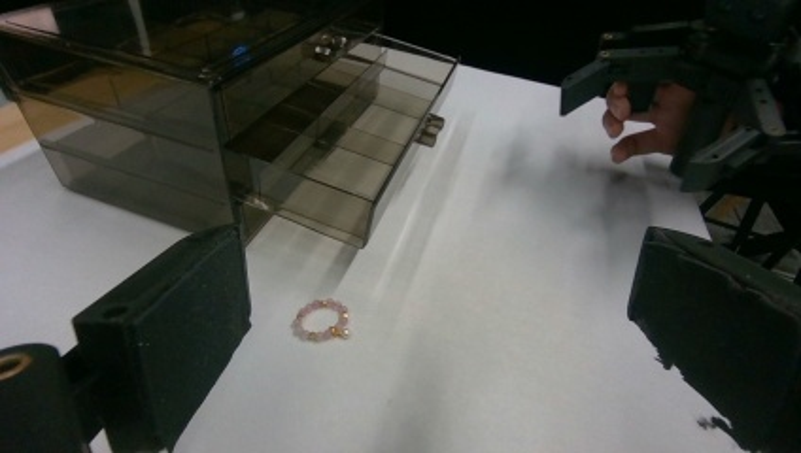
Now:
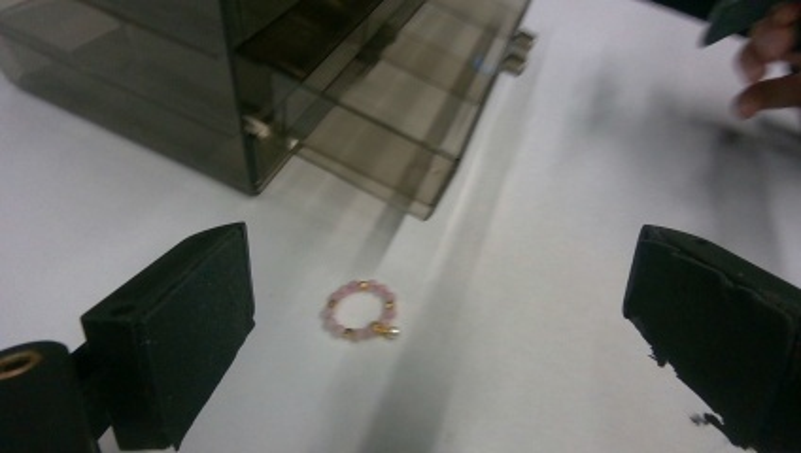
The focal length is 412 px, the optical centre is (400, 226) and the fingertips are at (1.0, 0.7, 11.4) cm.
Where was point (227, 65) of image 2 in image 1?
[219, 155]
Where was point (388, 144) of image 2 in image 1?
[344, 203]
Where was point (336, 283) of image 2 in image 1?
[303, 303]
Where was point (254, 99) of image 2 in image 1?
[239, 178]
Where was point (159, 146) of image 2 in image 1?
[170, 220]
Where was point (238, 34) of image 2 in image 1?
[226, 135]
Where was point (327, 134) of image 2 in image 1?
[299, 200]
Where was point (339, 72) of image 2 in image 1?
[300, 155]
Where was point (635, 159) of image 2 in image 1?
[542, 201]
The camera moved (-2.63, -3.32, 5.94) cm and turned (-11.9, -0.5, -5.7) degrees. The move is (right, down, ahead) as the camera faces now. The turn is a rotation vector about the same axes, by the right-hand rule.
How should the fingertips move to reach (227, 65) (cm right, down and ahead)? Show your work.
Match in image 1: (219, 155)
Lens distortion: small
Without the rotation = (219, 155) rotated by (11.9, 0.5, 5.7) degrees = (224, 44)
Parallax in y = 44 - 65 = -21 px
Pixels from centre = 44 - 226 = -182 px
Depth = (focal length * move down - pixels from centre * move ahead) / parallax = (412 * (-3.32) - (-182) * 5.94) / (-21) = (-1367.84 - (-1081.08)) / (-21) = -286.76 / (-21) = 13.7 cm
Right of the camera = (x - centre x) * depth / focal length = (227 - 400) * 13.7 / 412 = -5.8 cm
Down from the camera = (y - centre y) * depth / focal length = (65 - 226) * 13.7 / 412 = -5.4 cm
Offset = (right, down, depth) - fingertips = (-5.8, -5.4, 13.7) - (1.0, 0.7, 11.4) = (-6.8, -6.1, 2.3) cm
Would the fingertips close on that exact spot? no
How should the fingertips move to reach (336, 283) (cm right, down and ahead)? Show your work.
Match in image 1: (303, 303)
Lens distortion: small
Without the rotation = (303, 303) rotated by (11.9, 0.5, 5.7) degrees = (305, 207)
Parallax in y = 207 - 283 = -76 px
Pixels from centre = 207 - 226 = -19 px
Depth = (focal length * move down - pixels from centre * move ahead) / parallax = (412 * (-3.32) - (-19) * 5.94) / (-76) = (-1367.84 - (-112.86)) / (-76) = -1254.98 / (-76) = 16.5 cm
Right of the camera = (x - centre x) * depth / focal length = (336 - 400) * 16.5 / 412 = -2.6 cm
Down from the camera = (y - centre y) * depth / focal length = (283 - 226) * 16.5 / 412 = 2.3 cm
Offset = (right, down, depth) - fingertips = (-2.6, 2.3, 16.5) - (1.0, 0.7, 11.4) = (-3.6, 1.6, 5.1) cm
Would the fingertips close on that exact spot? no
